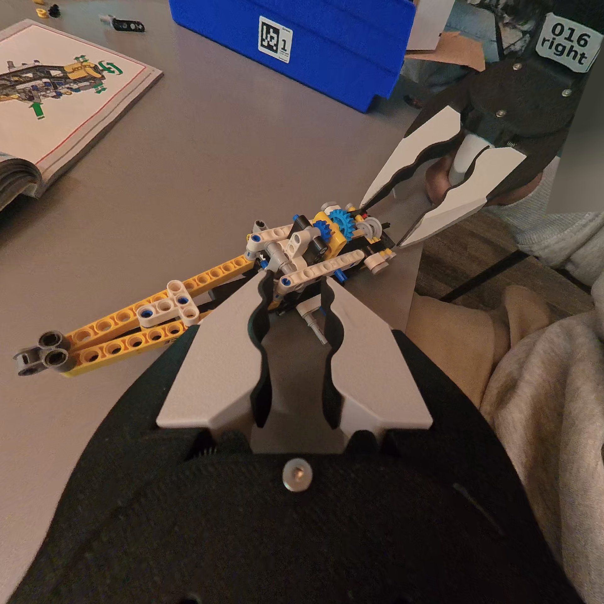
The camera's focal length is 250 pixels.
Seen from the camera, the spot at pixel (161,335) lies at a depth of 4.5 inches.
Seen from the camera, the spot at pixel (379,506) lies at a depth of 1.8 inches.
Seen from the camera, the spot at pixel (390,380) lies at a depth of 2.9 inches.
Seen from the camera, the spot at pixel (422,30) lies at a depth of 11.5 inches.
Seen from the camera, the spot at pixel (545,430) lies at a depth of 6.4 inches.
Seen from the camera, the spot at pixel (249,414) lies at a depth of 2.7 inches.
